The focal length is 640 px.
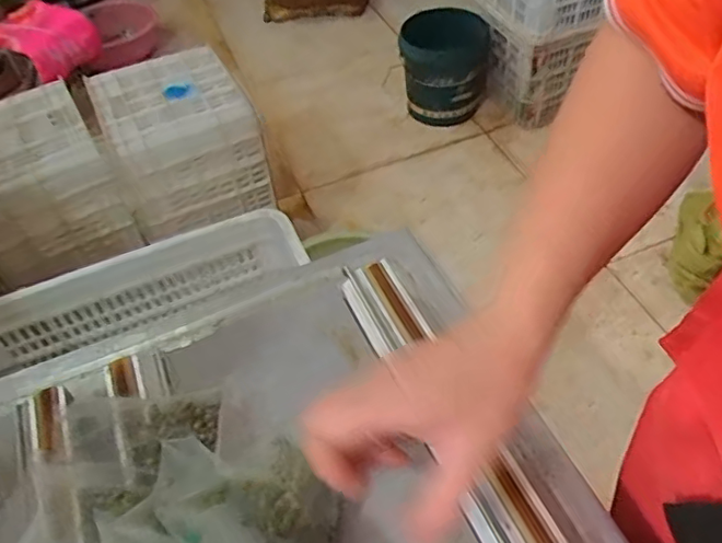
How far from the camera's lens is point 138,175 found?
4.072ft

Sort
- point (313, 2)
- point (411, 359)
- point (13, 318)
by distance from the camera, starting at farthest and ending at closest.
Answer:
1. point (313, 2)
2. point (13, 318)
3. point (411, 359)

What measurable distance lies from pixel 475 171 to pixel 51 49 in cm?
144.4

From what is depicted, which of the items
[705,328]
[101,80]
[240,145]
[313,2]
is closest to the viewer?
[705,328]

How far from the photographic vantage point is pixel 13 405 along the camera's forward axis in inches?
20.57

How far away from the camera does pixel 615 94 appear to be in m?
0.354

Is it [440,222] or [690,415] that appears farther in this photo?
[440,222]

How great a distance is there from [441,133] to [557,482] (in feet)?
5.661

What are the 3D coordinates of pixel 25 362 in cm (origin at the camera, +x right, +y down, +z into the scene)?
(-54.7, 14.9, 104.1)

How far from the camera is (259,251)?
1.041 metres

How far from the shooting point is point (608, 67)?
0.356 metres

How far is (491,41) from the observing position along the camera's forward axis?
1.935 metres

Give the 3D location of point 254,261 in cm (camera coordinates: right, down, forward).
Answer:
(-17.7, -1.7, 105.9)

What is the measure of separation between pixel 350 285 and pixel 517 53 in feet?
4.871

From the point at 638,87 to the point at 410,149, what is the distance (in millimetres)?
1723

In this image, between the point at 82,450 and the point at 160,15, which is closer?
the point at 82,450

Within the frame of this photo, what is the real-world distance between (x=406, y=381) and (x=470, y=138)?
1.757 metres

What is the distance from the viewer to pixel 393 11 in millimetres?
2715

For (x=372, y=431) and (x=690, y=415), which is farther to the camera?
(x=690, y=415)

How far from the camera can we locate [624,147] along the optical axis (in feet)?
1.170

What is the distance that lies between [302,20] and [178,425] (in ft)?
7.506

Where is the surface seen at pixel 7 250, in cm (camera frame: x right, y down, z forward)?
(-72.3, -4.4, 130.3)

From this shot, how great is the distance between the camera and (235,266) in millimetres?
1073
